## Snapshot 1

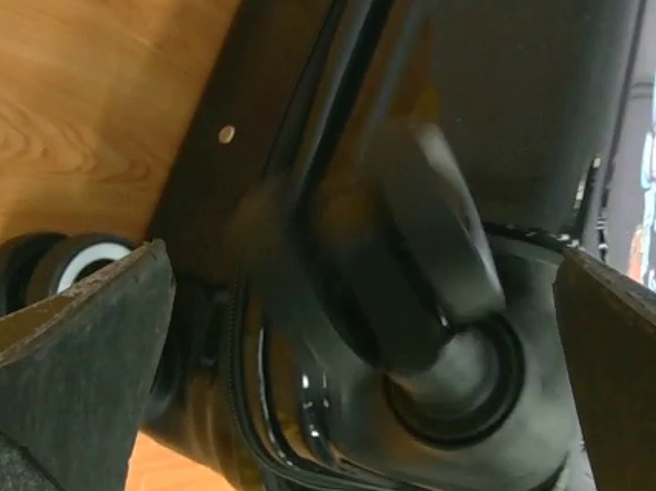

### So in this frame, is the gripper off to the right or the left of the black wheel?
Right.

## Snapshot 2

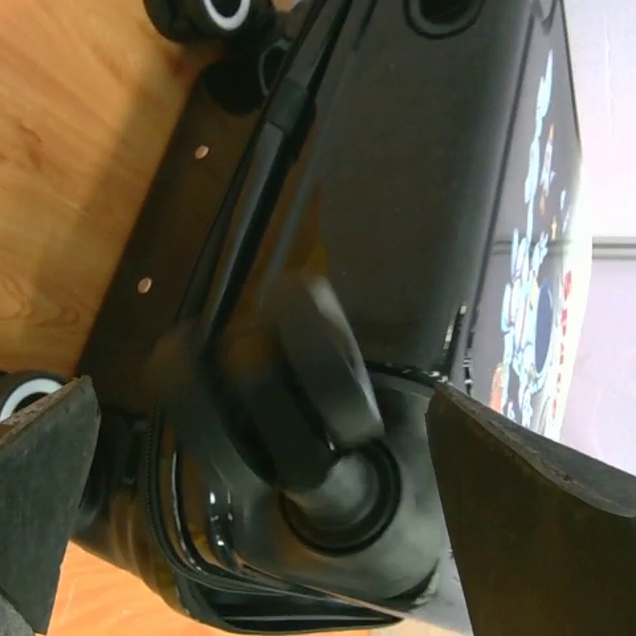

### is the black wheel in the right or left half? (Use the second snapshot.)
Left.

